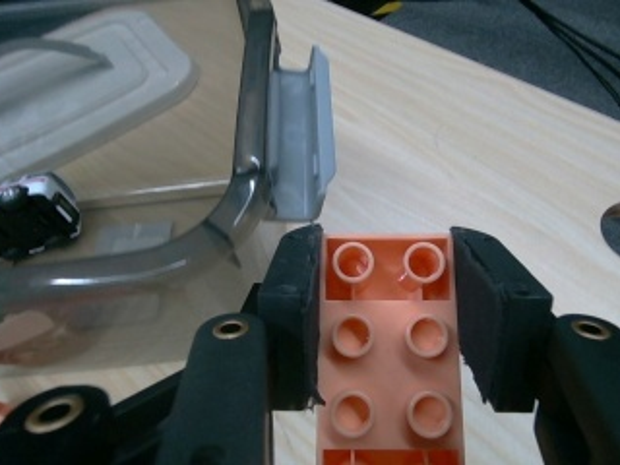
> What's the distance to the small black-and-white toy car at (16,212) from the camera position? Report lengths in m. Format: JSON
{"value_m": 0.267}
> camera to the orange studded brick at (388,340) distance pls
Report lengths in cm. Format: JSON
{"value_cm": 9.1}
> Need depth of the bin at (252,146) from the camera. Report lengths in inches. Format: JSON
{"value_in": 5.6}
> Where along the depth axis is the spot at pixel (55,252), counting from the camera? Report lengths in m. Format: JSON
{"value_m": 0.297}
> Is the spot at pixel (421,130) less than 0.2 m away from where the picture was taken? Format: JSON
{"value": false}
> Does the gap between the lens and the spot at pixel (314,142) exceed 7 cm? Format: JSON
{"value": true}
